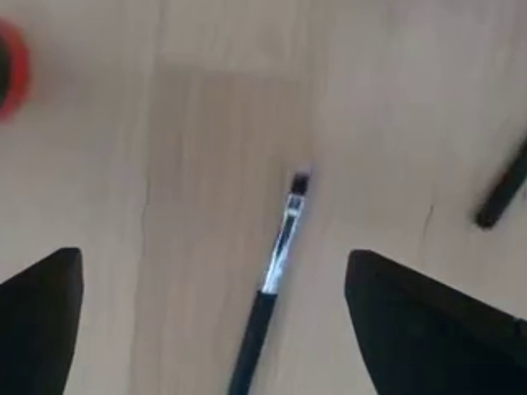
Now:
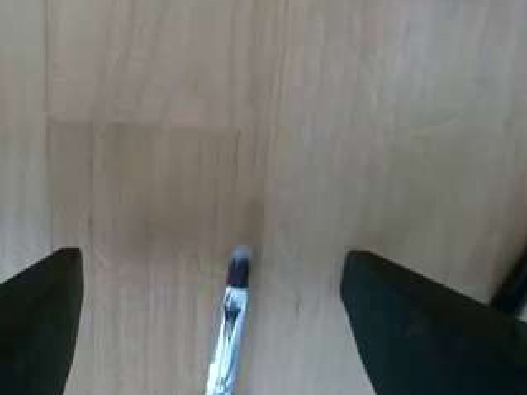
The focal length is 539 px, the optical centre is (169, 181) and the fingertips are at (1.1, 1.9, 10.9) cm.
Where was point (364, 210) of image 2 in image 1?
[387, 142]
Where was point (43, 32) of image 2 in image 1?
[159, 4]
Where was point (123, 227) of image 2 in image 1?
[207, 154]
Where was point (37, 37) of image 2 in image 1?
[156, 8]
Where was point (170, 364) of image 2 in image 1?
[236, 255]
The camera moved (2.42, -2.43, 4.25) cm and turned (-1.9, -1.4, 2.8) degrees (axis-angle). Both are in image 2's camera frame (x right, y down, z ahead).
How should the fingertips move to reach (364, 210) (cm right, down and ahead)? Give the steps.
Same point in image 1: (387, 142)
Lens distortion: small
Without the rotation = (387, 142) rotated by (1.9, 1.4, -2.8) degrees = (401, 112)
Disparity in y = 112 - 210 = -98 px
Pixels from centre = 112 - 181 = -69 px
Depth = (focal length · move down - pixels from centre · move ahead) / disparity = (539 · (-2.43) - (-69) · 4.25) / (-98) = (-1309.77 - (-293.25)) / (-98) = -1016.52 / (-98) = 10.4 cm
Right of the camera = (x - centre x) · depth / focal length = (364 - 169) · 10.4 / 539 = 3.8 cm
Down from the camera = (y - centre y) · depth / focal length = (210 - 181) · 10.4 / 539 = 0.6 cm
Offset = (right, down, depth) - fingertips = (3.8, 0.6, 10.4) - (1.1, 1.9, 10.9) = (2.7, -1.3, -0.5) cm
Would the fingertips close on that exact spot? maybe
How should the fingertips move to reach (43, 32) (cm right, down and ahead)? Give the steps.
Same point in image 1: (159, 4)
Lens distortion: small
Without the rotation = (159, 4) rotated by (1.9, 1.4, -2.8) degrees = (163, -16)
Disparity in x = 163 - 43 = 120 px
Pixels from centre = 163 - 169 = -6 px
Depth = (focal length · move right - pixels from centre · move ahead) / disparity = (539 · 2.42 - (-6) · 4.25) / 120 = (1304.38 - (-25.5)) / 120 = 1329.88 / 120 = 11.1 cm
Right of the camera = (x - centre x) · depth / focal length = (43 - 169) · 11.1 / 539 = -2.6 cm
Down from the camera = (y - centre y) · depth / focal length = (32 - 181) · 11.1 / 539 = -3.1 cm
Offset = (right, down, depth) - fingertips = (-2.6, -3.1, 11.1) - (1.1, 1.9, 10.9) = (-3.7, -5.0, 0.2) cm
Would the fingertips close on that exact spot? no
